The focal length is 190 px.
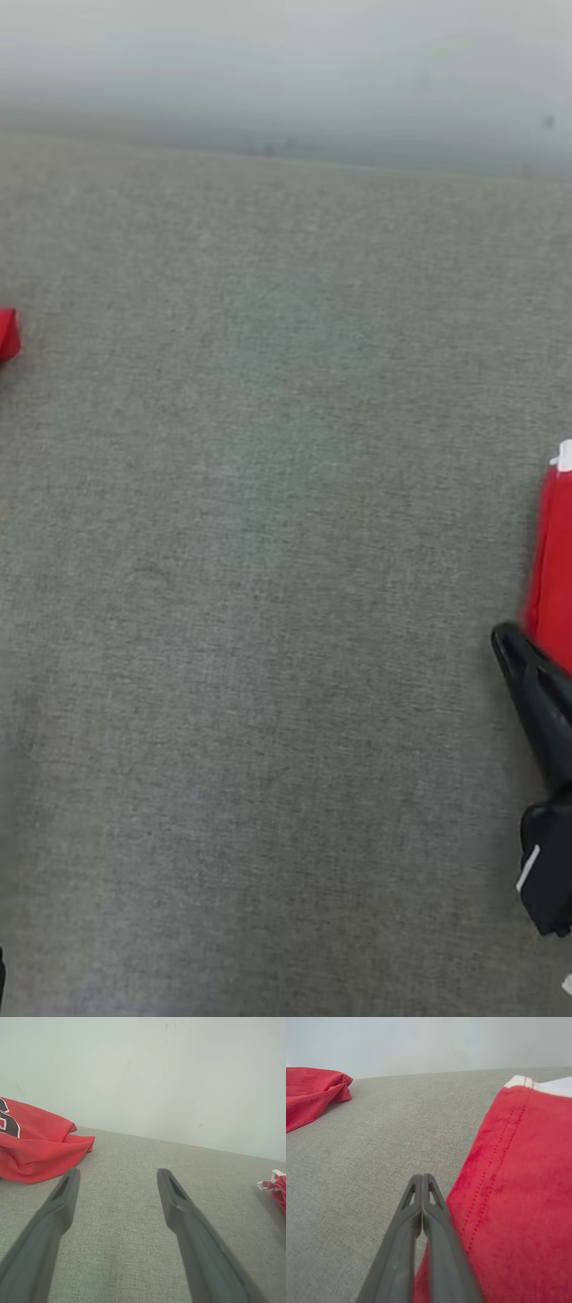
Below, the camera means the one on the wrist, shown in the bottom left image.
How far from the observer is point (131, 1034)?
51.6cm

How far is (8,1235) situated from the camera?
17.5 centimetres

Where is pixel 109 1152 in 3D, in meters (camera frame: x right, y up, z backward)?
(-0.062, 0.015, -0.350)

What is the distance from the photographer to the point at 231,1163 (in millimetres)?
432

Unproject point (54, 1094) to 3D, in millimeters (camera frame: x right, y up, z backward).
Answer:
(-270, 204, -560)

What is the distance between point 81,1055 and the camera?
1.713 feet

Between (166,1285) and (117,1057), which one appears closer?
(166,1285)

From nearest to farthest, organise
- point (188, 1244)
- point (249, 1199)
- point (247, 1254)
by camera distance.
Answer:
point (188, 1244)
point (247, 1254)
point (249, 1199)

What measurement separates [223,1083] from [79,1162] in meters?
0.50

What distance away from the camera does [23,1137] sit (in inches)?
9.21

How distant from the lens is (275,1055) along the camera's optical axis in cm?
58.4

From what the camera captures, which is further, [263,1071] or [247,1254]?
[263,1071]

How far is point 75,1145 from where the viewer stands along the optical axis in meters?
0.27

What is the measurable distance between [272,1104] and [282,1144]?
0.16m

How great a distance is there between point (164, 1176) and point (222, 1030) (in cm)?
58.8

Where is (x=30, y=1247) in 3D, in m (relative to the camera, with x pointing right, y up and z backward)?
(-0.038, -0.030, -0.058)

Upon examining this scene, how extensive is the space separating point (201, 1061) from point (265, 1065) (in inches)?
7.13

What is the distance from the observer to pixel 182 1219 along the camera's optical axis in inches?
3.29

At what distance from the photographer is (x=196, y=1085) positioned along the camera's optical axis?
597mm

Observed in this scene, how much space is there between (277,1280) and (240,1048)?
566 millimetres

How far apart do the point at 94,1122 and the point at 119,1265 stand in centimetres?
50.7

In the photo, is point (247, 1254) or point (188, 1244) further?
point (247, 1254)

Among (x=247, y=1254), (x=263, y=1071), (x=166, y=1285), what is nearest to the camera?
(x=166, y=1285)
